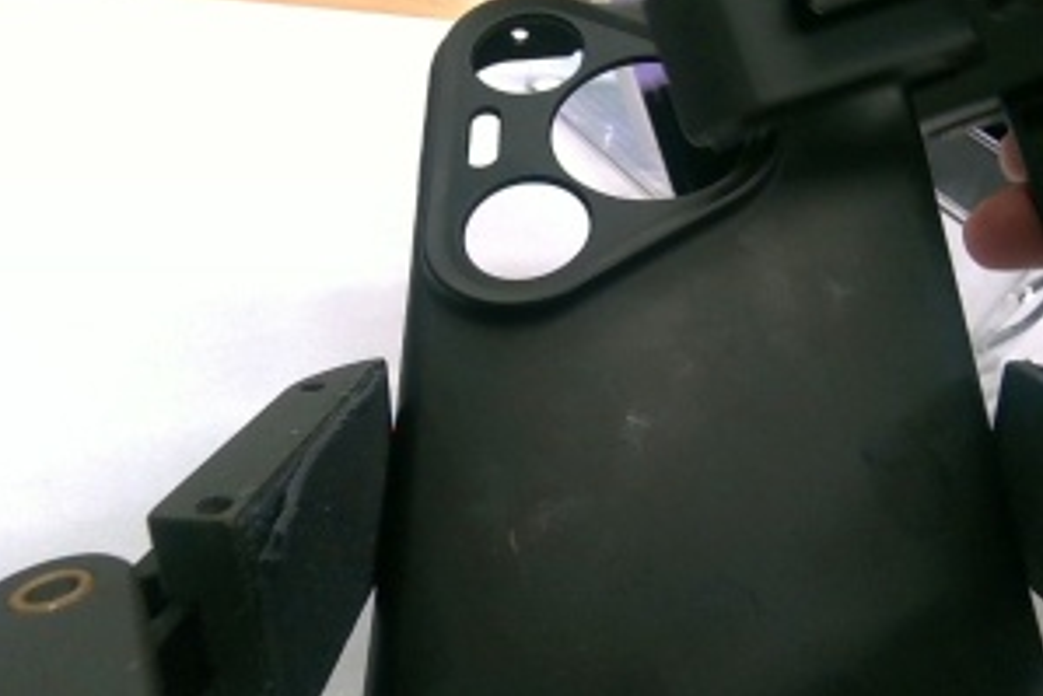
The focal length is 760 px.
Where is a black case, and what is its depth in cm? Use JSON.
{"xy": [708, 620], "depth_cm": 8.5}
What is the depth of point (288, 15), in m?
0.357
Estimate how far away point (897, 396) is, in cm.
9.2
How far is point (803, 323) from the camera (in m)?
0.096
